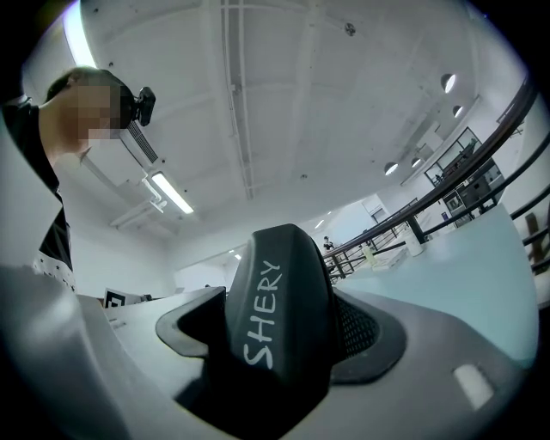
Depth of the point at (332, 113) from the viewer? Tell me briefly.
Depth: 2.41 m.
How far away from the viewer does the point at (285, 107) sit? Tell me briefly.
Looks like 2.07 m.
Next: depth of the point at (363, 155) minus depth of the point at (208, 193). Tell me briefly.
Approximately 0.89 m.
